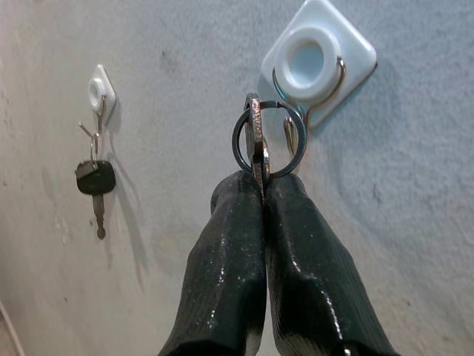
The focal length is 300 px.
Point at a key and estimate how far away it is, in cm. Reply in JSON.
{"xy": [94, 174], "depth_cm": 28.0}
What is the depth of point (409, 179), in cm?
11.2
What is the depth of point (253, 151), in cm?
10.1
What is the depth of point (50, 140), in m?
0.411
